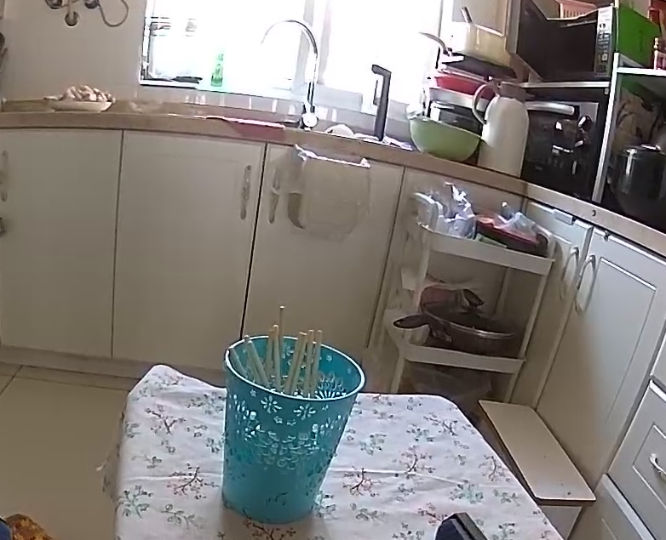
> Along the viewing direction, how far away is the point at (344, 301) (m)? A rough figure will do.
1.5 m from the camera.
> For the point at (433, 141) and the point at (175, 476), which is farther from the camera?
That's the point at (433, 141).
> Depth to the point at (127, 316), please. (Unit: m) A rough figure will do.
1.4 m.
